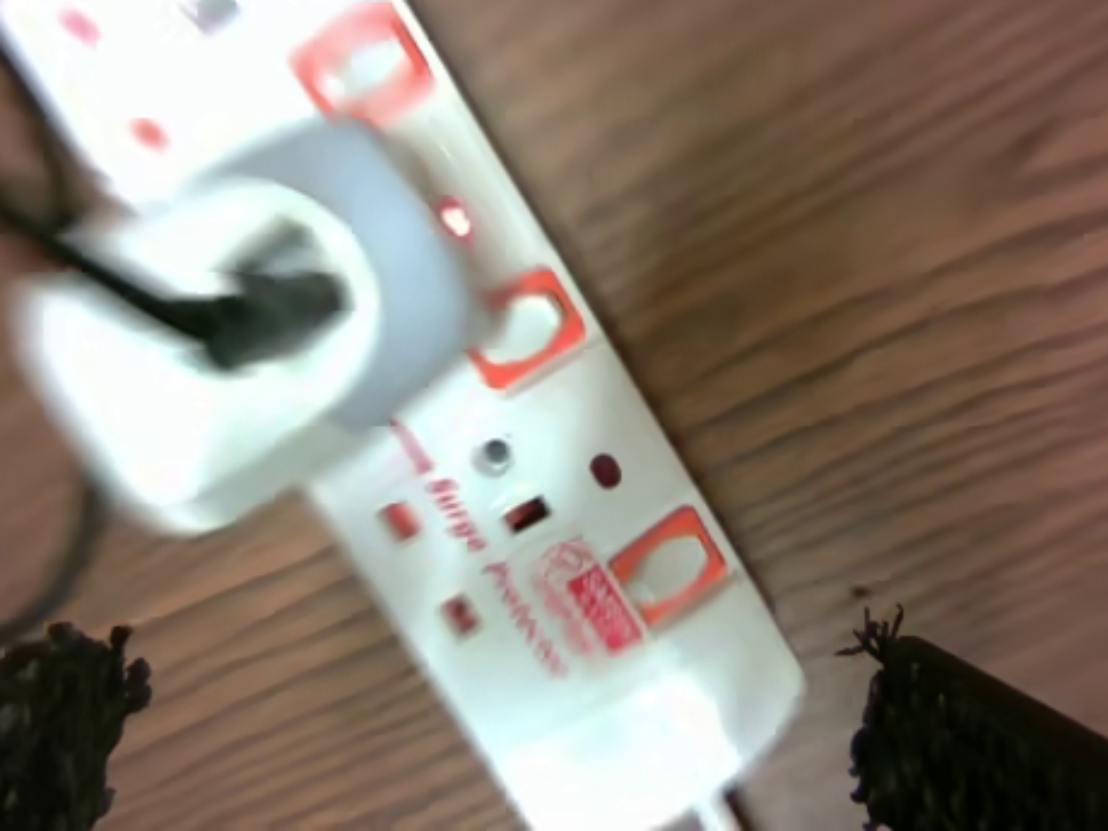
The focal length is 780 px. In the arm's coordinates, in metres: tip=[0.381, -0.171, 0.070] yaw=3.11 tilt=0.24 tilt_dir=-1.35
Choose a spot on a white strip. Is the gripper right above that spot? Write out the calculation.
White strip: pixel (555, 564)
Spot straight below the gripper: (517, 519)
Offset right in the picture ~ 0.007 m
Offset up in the picture ~ -0.008 m
Picture right, in the arm's axes = (cos(yaw), sin(yaw)) = (cos(3.11), sin(3.11)) = (-1.000, 0.032)
Picture up, in the arm's axes = (-sin(yaw), cos(yaw)) = (-0.032, -1.000)
Move = offset right * picture right + offset up * picture up = 0.007 * (-1.000, 0.032) + (-0.008) * (-0.032, -1.000) = (-0.007, 0.008) m
New position = tip + move = (0.381, -0.171) + (-0.007, 0.008) = (0.374, -0.163) m
Distance to move = sqrt((-0.007)**2 + 0.008**2) = 0.011 m
Lined up (within 0.02 m)? 0.011 < 0.02, so yes
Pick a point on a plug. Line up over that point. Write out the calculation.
Plug: pixel (230, 326)
Spot straight below the gripper: (517, 519)
Offset right in the picture ~ -0.031 m
Offset up in the picture ~ 0.043 m
Picture right, in the arm's axes = (cos(yaw), sin(yaw)) = (cos(3.11), sin(3.11)) = (-1.000, 0.032)
Picture up, in the arm's axes = (-sin(yaw), cos(yaw)) = (-0.032, -1.000)
Move = offset right * picture right + offset up * picture up = -0.031 * (-1.000, 0.032) + 0.043 * (-0.032, -1.000) = (0.030, -0.044) m
New position = tip + move = (0.381, -0.171) + (0.030, -0.044) = (0.411, -0.215) m
Distance to move = sqrt(0.030**2 + (-0.044)**2) = 0.053 m
Lined up before moving (within 0.02 m)? 0.053 >= 0.02, so no
